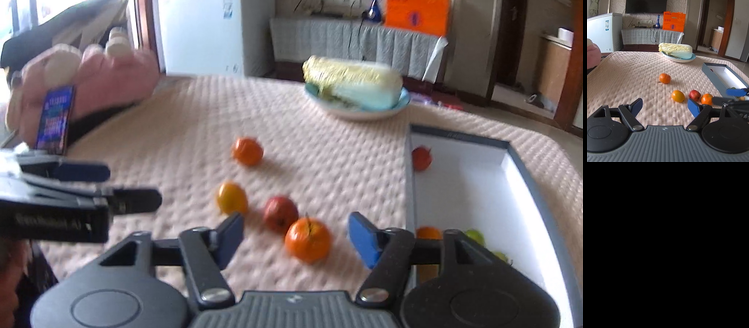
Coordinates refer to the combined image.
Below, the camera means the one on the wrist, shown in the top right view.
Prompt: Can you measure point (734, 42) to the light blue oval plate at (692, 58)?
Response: Roughly 2786 mm.

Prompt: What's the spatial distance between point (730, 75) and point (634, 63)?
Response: Roughly 518 mm.

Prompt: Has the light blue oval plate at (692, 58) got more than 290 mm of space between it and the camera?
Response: Yes.

